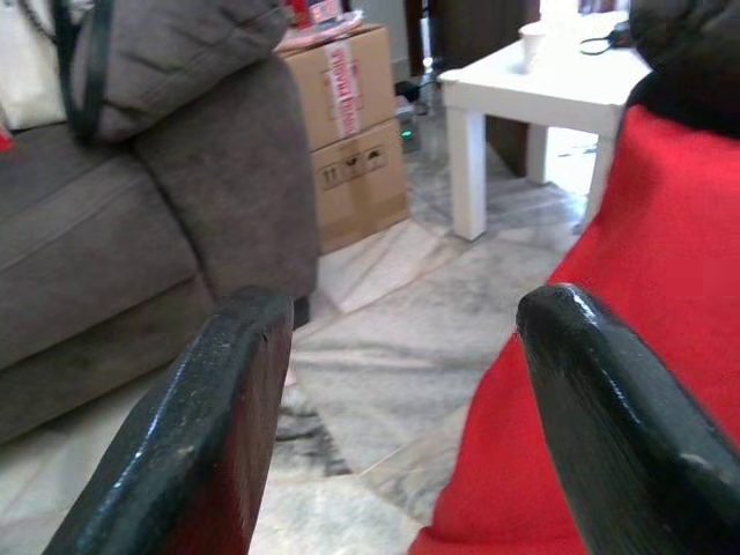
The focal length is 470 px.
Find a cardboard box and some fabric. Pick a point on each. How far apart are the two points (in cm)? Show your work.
Cardboard box: at (361, 174), depth ≈ 95.7 cm
Fabric: at (656, 254), depth ≈ 28.0 cm
Gap across the image ≈ 27.4 cm
Depth gap = 95.7 − 28.0 = 67.7 cm
Distance = √(gap across the image² + depth gap²) = √(27.4² + 67.7²) = 73.0 cm
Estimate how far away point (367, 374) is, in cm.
76.3
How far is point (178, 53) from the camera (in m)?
0.51
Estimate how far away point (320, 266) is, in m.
0.98
